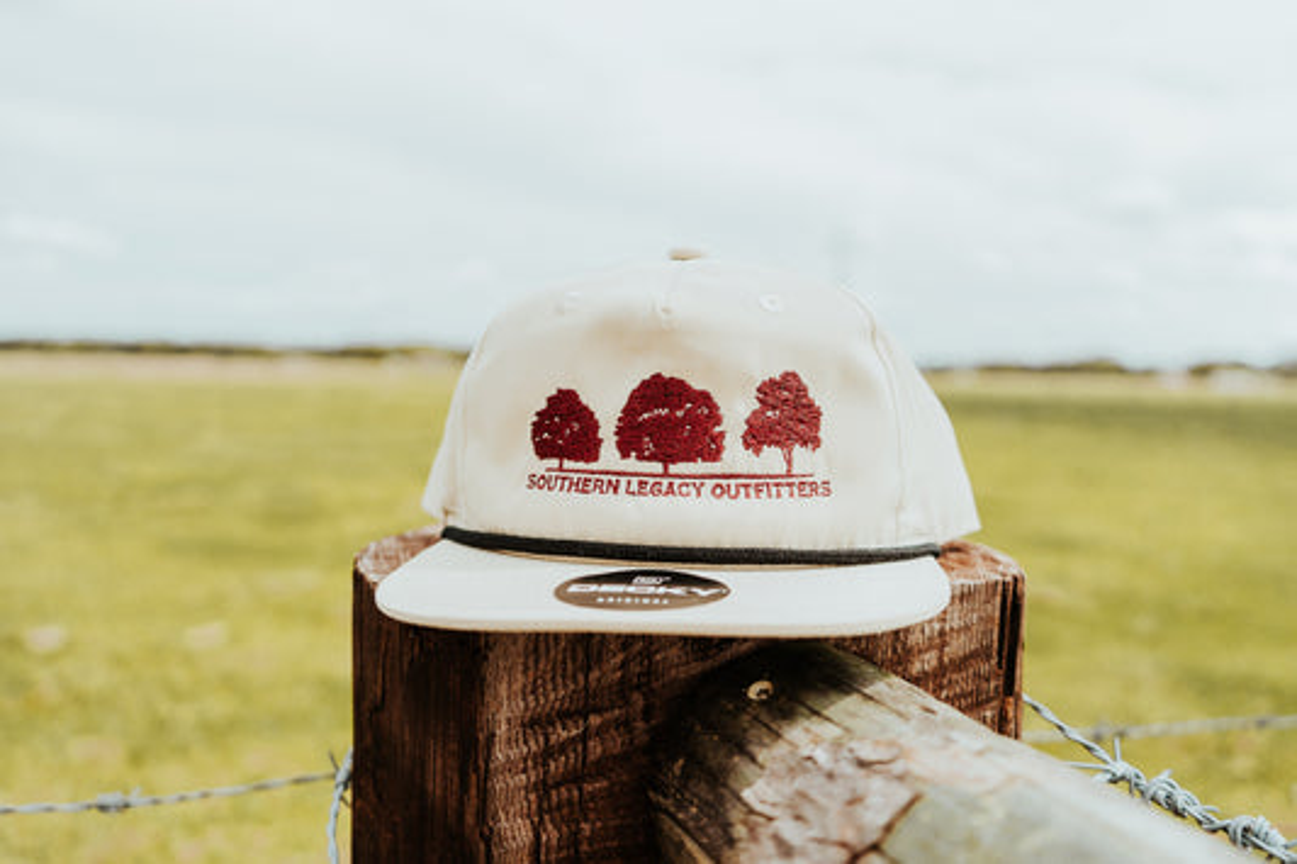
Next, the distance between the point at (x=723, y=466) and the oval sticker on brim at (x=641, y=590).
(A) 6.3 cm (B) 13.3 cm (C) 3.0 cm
(A)
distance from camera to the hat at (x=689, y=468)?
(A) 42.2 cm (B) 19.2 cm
(A)
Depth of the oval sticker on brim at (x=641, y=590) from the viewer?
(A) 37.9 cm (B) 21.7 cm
(A)
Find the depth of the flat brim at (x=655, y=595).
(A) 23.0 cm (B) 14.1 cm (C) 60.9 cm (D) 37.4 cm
(D)
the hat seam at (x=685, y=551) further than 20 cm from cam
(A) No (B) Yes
(B)
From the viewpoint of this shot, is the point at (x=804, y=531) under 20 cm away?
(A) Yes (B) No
(B)
